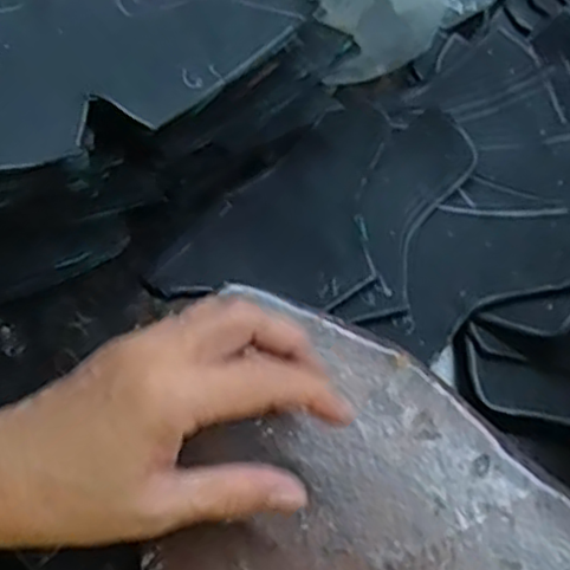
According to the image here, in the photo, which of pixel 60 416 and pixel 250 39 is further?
pixel 250 39

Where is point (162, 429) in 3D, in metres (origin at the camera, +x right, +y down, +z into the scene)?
(-0.045, 0.053, 0.297)

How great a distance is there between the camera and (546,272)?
0.39 metres

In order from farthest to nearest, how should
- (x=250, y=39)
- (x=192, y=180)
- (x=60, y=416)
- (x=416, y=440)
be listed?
(x=192, y=180), (x=416, y=440), (x=250, y=39), (x=60, y=416)

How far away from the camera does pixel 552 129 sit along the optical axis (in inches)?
16.34

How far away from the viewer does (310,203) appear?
0.42 metres

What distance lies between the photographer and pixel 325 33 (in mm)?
387

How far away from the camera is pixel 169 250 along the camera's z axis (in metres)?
0.42

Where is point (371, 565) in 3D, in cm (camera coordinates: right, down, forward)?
(3.6, 12.0, 35.7)

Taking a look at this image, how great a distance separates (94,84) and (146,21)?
1.65 inches

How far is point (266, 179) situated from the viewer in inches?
16.75

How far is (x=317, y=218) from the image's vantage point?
0.42 metres

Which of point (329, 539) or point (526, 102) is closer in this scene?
point (329, 539)

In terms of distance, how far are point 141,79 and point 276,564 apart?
215 mm

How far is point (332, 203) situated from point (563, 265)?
11.1 centimetres

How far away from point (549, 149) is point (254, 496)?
8.74 inches

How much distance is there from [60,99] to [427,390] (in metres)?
0.21

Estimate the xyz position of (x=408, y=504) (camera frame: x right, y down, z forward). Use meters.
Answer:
(0.053, 0.096, 0.369)

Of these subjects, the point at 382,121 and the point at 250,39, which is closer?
the point at 250,39

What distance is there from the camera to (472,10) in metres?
0.46

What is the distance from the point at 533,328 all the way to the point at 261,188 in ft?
0.49

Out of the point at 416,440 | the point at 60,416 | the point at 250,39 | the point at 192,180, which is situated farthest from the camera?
the point at 192,180

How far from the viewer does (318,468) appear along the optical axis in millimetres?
372
